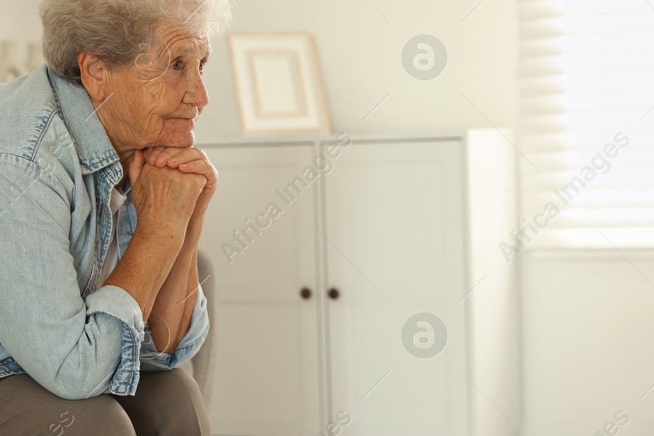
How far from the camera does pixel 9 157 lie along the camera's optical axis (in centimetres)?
135

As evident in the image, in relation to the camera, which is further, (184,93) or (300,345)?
(300,345)

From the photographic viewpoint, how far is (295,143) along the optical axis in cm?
291

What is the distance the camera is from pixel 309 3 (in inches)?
129

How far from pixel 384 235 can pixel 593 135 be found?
70cm

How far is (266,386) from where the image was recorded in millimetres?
2969

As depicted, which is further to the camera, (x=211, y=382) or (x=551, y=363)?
(x=551, y=363)

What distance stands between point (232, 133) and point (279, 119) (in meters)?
0.30

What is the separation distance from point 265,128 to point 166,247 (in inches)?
61.6

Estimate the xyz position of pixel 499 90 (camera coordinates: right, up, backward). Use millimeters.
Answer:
(515, 382, -3121)

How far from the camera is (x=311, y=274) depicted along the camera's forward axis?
2918 mm

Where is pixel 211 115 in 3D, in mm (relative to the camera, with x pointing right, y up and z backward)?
(-380, 338, -3382)

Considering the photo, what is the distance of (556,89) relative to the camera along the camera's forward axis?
306 centimetres

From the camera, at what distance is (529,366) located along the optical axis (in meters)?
3.15

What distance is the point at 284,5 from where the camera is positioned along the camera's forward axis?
3.29 m

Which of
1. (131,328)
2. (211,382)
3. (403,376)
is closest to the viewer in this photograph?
(131,328)

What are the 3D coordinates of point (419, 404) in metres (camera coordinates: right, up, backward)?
(0.25, -0.51, -2.85)

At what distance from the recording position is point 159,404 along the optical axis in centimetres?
157

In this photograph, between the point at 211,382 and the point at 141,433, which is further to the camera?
the point at 211,382

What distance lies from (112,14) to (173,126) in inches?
7.6

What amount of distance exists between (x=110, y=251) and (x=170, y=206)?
0.15m

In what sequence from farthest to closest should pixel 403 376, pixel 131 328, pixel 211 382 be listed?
pixel 403 376 > pixel 211 382 > pixel 131 328

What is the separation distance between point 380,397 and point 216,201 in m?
0.72
